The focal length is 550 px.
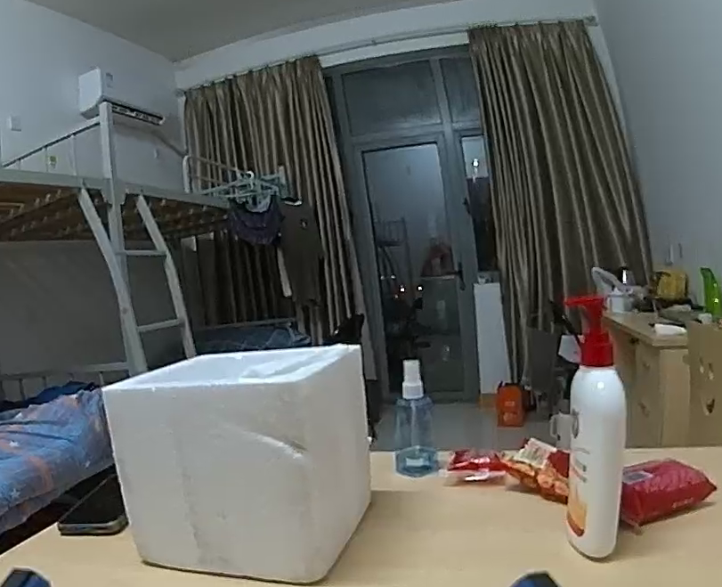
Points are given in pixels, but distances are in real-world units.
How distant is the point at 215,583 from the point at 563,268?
3.561m

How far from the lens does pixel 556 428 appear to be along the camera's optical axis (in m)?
2.752

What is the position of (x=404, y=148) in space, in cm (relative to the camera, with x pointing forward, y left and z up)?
(405.3, -34.8, 110.7)

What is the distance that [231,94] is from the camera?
4.195 meters

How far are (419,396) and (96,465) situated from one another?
54.35 inches

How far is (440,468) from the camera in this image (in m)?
0.606

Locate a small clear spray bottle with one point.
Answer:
(414, 422)

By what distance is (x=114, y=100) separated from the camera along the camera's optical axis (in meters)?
3.348

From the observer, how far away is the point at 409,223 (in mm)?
4051

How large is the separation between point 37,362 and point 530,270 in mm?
3117

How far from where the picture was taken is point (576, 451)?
38.9 centimetres

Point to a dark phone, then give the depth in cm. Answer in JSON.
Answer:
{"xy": [96, 507], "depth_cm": 51.8}

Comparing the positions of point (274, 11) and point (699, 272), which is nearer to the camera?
point (699, 272)

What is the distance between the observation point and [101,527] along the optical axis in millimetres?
470

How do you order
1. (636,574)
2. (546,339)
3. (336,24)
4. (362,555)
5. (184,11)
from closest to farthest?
1. (636,574)
2. (362,555)
3. (546,339)
4. (184,11)
5. (336,24)

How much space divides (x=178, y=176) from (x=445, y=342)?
2458 mm

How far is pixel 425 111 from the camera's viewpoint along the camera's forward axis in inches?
157.41

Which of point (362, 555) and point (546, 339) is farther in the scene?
point (546, 339)

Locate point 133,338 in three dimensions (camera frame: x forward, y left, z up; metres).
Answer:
(1.850, 0.817, -0.144)
